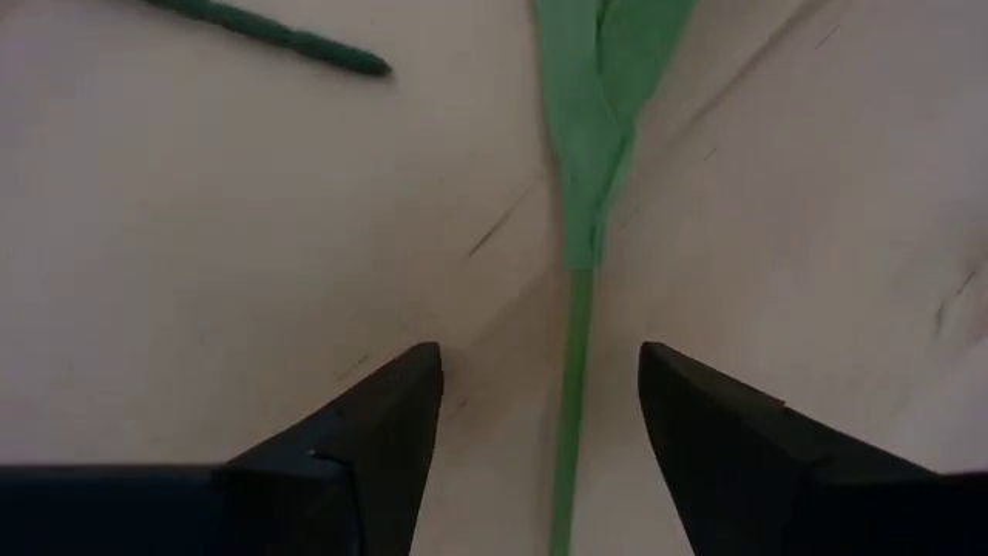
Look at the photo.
* **green stem pixel:** column 575, row 371
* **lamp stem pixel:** lamp stem not found
